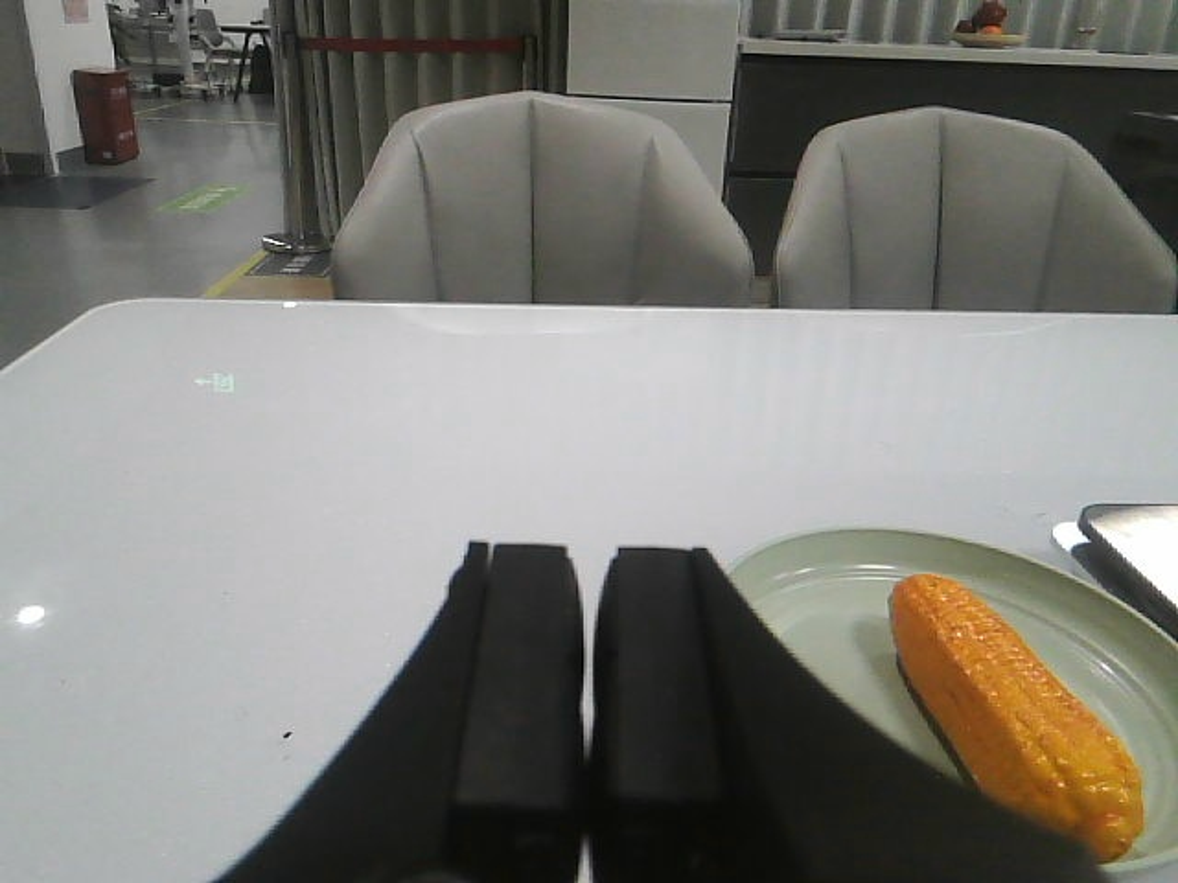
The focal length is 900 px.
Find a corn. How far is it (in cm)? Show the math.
Location: (1033, 745)
Endpoints: (963, 763), (1053, 676)
Size in pixels = √((1053 − 963)² + (763 − 676)²) = 125 px
True size ≈ 4.4 cm
Depth = focal length × true size ÷ size in pixels = 900 × 4.4 ÷ 125 = 31.7 cm
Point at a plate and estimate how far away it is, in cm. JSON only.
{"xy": [819, 587], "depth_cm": 42.6}
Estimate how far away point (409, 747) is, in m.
0.075
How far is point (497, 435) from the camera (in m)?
0.601
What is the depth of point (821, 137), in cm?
117.6
